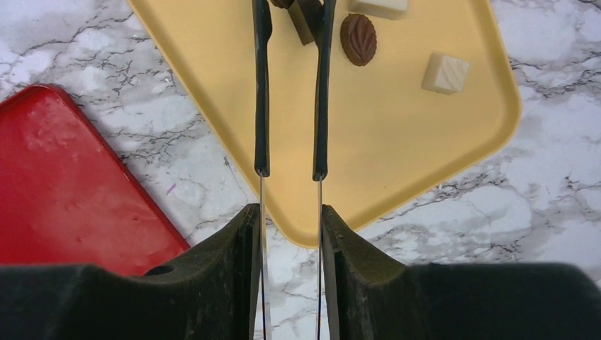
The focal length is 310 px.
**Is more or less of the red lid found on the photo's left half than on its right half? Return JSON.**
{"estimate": "more"}

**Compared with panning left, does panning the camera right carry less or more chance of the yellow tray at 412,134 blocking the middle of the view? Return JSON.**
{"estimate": "more"}

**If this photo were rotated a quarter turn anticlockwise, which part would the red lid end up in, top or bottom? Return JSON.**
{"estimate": "bottom"}

